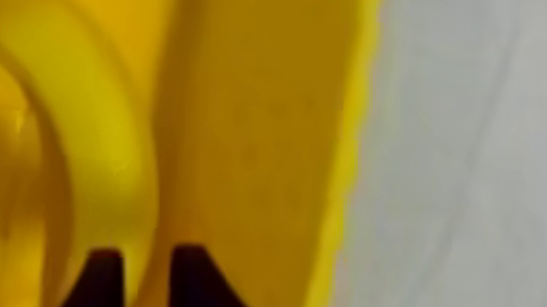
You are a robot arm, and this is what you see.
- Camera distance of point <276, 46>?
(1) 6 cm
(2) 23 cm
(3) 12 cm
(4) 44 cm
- (2)
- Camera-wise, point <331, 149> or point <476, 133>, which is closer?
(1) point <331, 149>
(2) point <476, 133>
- (1)
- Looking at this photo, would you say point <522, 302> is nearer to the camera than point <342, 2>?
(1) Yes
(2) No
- (2)
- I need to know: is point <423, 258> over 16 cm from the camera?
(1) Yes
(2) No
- (1)
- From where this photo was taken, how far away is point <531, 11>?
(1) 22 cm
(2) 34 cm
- (2)
